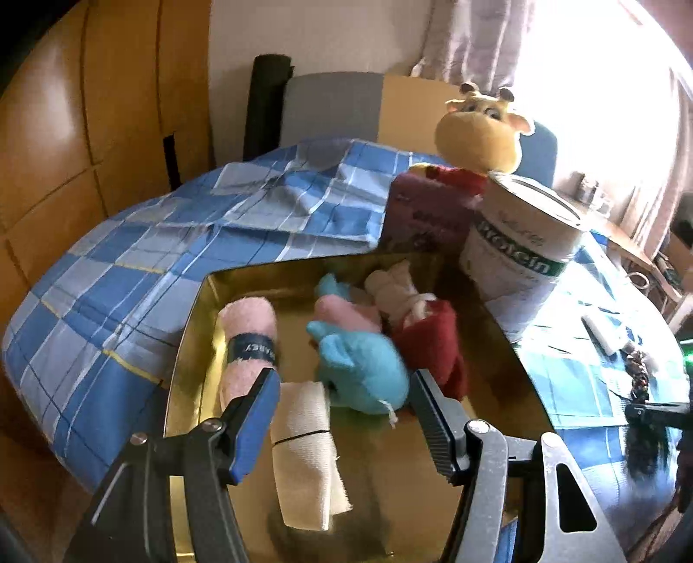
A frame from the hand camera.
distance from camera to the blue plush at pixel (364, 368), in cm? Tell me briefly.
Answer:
16.8 cm.
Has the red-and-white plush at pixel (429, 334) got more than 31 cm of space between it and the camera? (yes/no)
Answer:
No
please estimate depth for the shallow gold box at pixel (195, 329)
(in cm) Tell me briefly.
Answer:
22.1 cm.
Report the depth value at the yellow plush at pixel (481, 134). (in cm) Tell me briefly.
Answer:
About 21.8 cm from the camera.
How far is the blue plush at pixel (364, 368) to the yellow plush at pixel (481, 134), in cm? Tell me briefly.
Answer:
Roughly 26.8 cm in a straight line.
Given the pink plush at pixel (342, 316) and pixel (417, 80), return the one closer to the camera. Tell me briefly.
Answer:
The pink plush at pixel (342, 316) is the nearer one.
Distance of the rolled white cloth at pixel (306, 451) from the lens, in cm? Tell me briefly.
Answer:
Roughly 14.7 cm from the viewpoint.
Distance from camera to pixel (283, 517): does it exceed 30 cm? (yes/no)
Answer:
No
